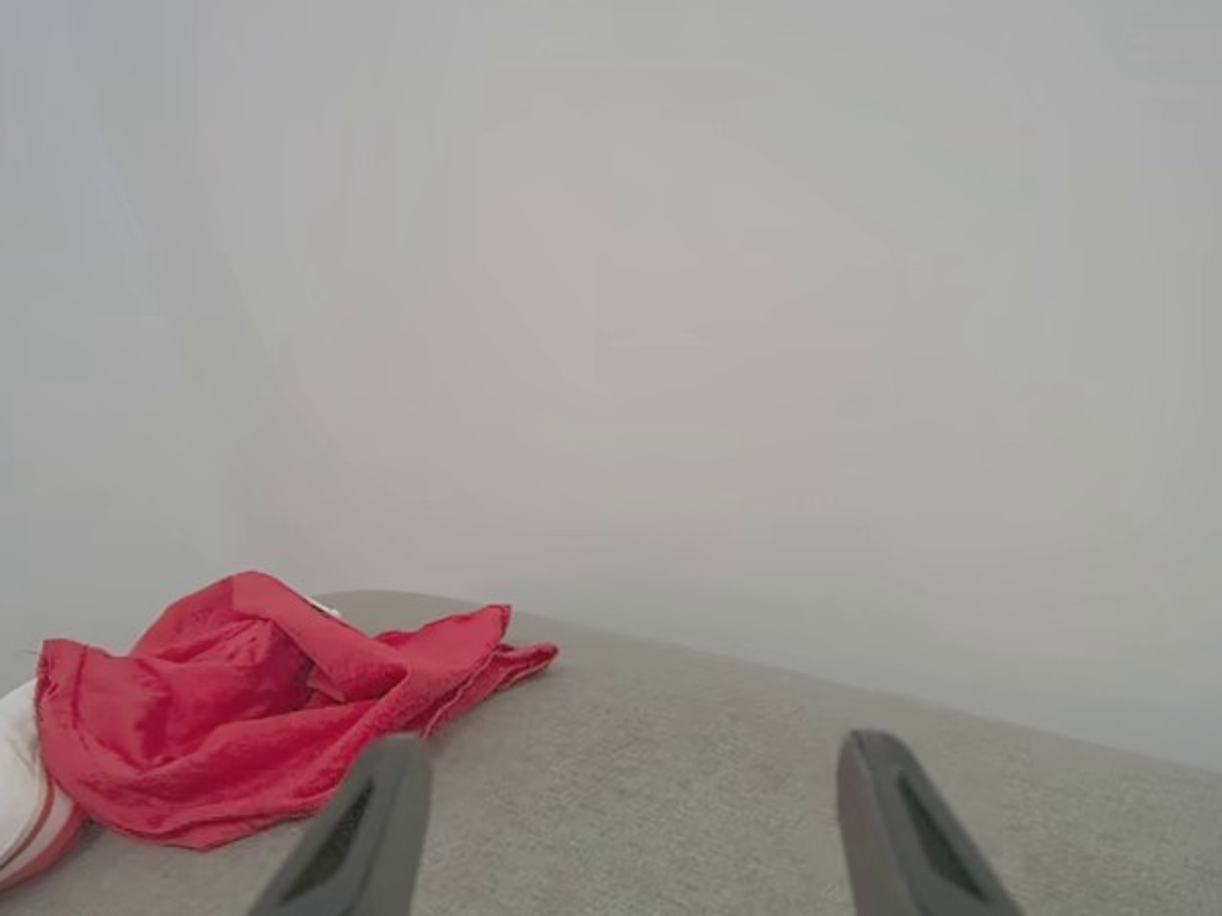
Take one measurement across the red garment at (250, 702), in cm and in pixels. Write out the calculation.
Actual size ≈ 21.5 cm
Opposite edges: (49, 773), (508, 611)
Apparent size = √((508 − 49)² + (773 − 611)²) = 487 px
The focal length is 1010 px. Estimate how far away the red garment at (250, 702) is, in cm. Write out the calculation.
Distance from the camera = focal length × actual size / apparent size = 1010 × 21.5 / 487 = 44.6 cm
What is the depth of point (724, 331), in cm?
59.7
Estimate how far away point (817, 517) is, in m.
0.61
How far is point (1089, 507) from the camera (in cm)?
52.7
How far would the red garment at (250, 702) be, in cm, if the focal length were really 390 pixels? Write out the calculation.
Distance from the camera = focal length × actual size / apparent size = 390 × 21.5 / 487 = 17.2 cm
